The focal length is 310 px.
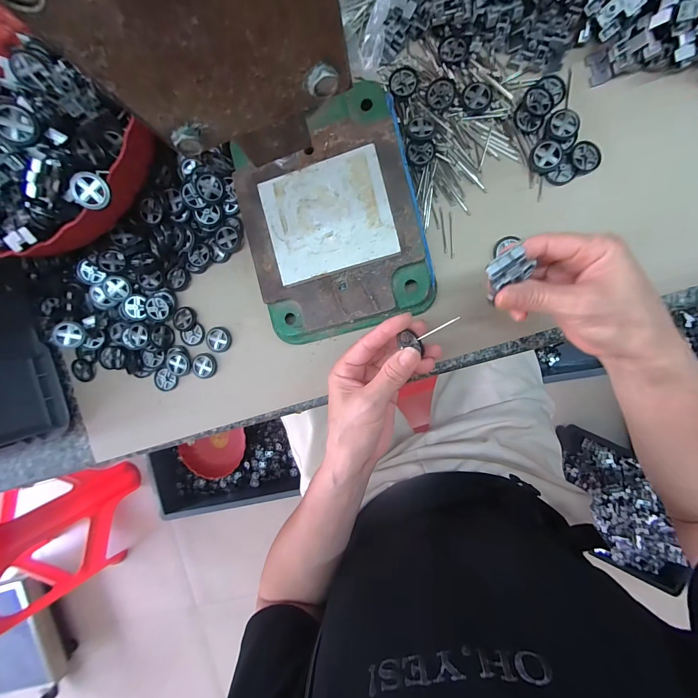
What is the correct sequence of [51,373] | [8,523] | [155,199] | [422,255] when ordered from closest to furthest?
[422,255] < [155,199] < [51,373] < [8,523]

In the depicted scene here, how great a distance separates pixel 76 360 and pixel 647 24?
2.067 ft

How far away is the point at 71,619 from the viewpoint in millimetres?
1159

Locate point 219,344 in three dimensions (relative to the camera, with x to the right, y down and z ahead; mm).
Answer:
(-141, -5, 340)

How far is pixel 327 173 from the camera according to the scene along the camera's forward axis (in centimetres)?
26.8

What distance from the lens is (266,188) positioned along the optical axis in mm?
276

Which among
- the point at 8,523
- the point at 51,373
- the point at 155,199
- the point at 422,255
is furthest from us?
the point at 8,523

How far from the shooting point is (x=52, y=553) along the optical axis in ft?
4.364

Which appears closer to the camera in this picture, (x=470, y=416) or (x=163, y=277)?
(x=163, y=277)

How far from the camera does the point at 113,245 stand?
32.9cm

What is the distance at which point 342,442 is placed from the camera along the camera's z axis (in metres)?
0.249

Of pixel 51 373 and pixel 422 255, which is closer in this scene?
pixel 422 255

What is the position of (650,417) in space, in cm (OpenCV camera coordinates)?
(23.3, 5.3, 24.2)

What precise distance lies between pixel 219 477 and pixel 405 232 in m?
1.066

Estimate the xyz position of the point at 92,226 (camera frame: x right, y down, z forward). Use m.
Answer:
(-0.232, -0.111, 0.283)

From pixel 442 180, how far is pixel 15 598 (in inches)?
73.57

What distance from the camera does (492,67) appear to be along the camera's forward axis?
0.289m

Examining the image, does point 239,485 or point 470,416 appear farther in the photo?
point 239,485

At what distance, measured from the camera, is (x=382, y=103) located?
286mm

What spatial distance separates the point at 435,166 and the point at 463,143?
32 millimetres

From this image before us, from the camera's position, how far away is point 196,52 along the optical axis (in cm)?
9.2

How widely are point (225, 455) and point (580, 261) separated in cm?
110.0

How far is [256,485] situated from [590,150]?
1118mm
